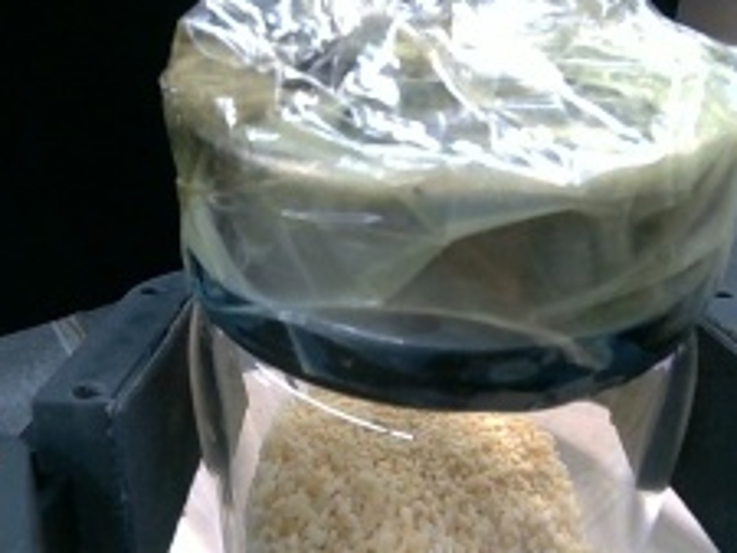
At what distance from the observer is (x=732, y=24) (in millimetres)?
1578

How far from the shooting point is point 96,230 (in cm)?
114.1

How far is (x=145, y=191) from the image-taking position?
1.143m

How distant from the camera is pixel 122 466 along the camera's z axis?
0.213ft

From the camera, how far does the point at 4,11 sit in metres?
0.928

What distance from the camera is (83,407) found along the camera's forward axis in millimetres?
63

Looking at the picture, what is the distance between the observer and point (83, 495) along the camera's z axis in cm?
6.6

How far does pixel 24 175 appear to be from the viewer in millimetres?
1053
